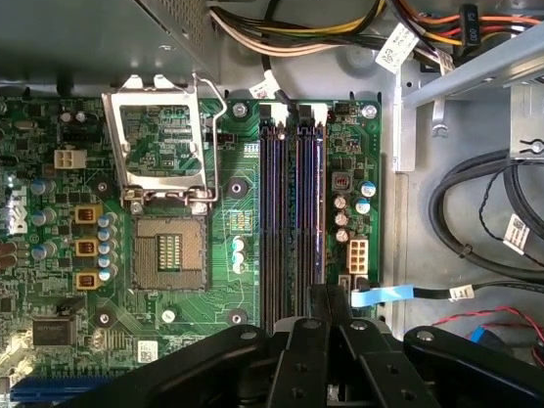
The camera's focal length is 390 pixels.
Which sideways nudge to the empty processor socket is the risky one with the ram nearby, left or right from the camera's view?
right
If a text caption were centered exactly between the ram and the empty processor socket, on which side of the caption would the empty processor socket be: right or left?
left
